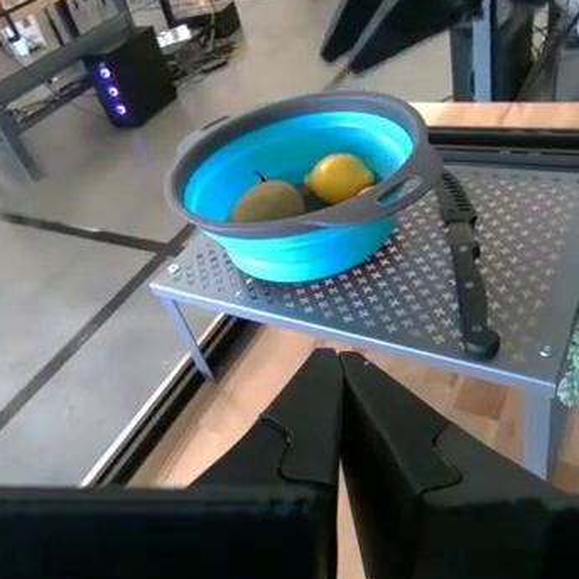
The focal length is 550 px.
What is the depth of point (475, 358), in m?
0.326
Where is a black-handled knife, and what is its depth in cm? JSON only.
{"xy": [456, 208], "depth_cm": 43.0}
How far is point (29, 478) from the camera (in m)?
1.631
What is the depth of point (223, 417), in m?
0.513
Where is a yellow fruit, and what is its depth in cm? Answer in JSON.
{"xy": [340, 176], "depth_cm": 45.2}
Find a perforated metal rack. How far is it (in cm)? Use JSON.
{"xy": [380, 308], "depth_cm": 37.9}
